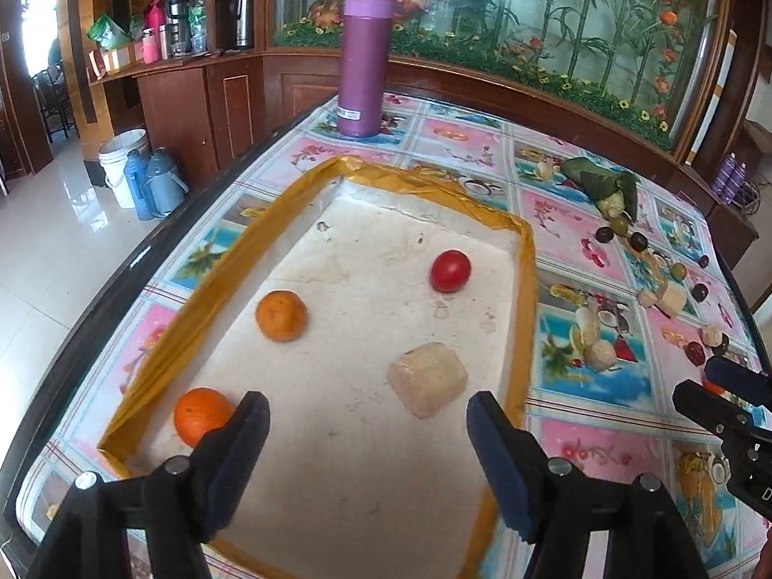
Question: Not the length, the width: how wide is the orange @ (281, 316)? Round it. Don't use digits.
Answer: Three centimetres.

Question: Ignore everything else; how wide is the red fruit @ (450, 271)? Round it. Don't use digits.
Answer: Three centimetres.

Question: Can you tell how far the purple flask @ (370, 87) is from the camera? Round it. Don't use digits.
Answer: Thirty-eight centimetres.

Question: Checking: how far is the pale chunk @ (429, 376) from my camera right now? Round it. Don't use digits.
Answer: Seventeen centimetres.

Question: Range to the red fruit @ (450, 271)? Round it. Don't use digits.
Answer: Twenty-four centimetres.

